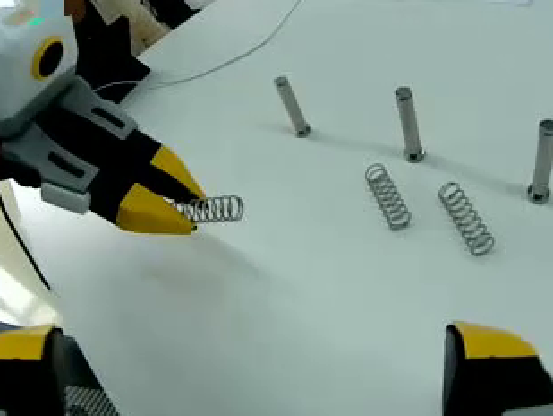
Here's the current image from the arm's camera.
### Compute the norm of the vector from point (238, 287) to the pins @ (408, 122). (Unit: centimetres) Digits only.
16.2

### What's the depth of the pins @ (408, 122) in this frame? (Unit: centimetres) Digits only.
24.4

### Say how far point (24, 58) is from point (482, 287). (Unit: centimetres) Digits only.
27.8

